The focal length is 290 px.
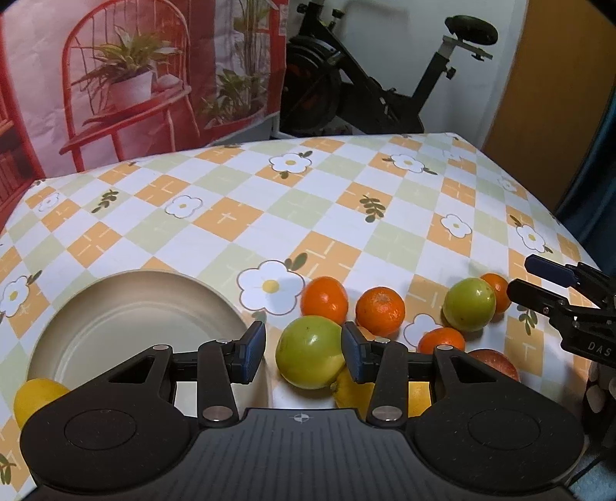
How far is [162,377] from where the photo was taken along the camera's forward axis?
7.4 cm

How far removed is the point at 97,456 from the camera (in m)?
0.04

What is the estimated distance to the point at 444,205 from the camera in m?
0.34

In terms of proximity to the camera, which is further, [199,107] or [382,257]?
[199,107]

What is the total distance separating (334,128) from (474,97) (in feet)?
2.44

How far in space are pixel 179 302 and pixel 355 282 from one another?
0.15 metres

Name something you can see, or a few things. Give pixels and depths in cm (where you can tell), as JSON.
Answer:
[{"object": "exercise bike", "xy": [399, 110], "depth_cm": 103.3}, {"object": "yellow fruit", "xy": [349, 393], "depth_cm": 14.4}, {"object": "red fruit", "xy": [497, 364]}, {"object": "green apple", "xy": [310, 357], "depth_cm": 15.0}, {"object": "cream bowl", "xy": [127, 324], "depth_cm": 19.6}, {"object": "checked flower cloth", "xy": [347, 216], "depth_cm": 31.1}]

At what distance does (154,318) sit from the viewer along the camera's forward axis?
202mm

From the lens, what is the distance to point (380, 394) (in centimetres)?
6.9

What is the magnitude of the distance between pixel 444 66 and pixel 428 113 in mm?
420

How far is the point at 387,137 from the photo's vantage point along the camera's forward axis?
47.4 cm

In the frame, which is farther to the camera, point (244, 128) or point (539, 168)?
point (244, 128)

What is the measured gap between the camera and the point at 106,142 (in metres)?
0.60

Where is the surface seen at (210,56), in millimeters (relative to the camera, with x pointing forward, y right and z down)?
(744, -303, -673)

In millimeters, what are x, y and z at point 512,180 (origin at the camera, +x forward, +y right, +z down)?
(424, 398, -152)

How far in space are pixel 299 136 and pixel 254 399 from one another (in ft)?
4.60

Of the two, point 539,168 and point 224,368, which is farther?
point 539,168

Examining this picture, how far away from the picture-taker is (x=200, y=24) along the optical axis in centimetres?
62.4
